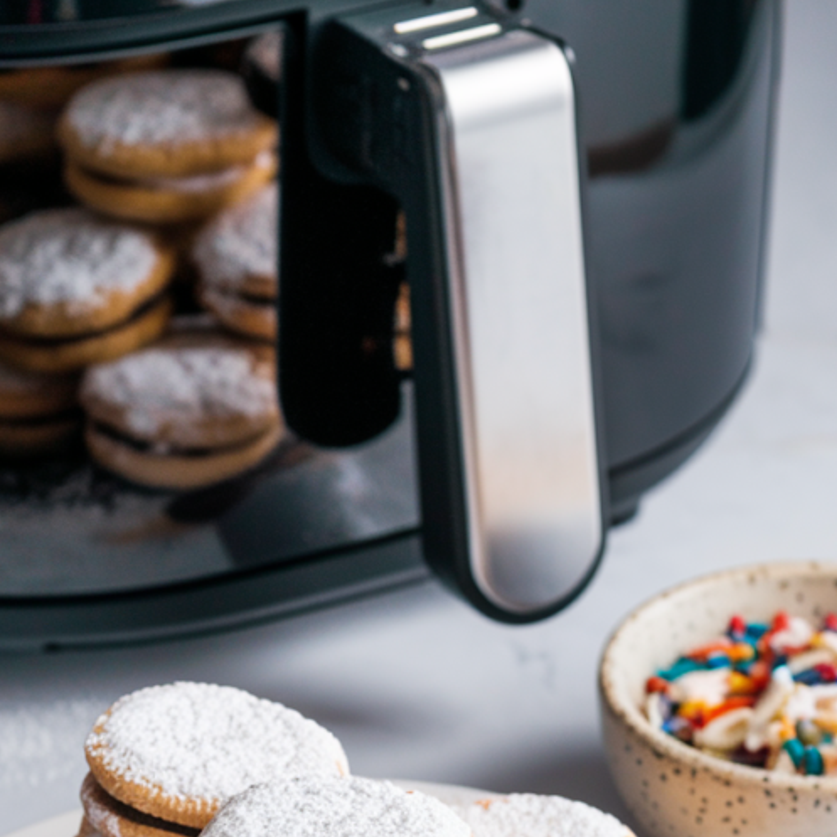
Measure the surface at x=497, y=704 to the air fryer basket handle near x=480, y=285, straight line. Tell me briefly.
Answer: Close to 143 mm.
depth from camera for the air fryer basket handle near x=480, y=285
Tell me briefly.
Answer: Around 570 mm.
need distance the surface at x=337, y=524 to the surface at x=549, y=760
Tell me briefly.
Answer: Roughly 75 mm in a straight line.
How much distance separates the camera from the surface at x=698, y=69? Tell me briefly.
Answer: 633 mm.
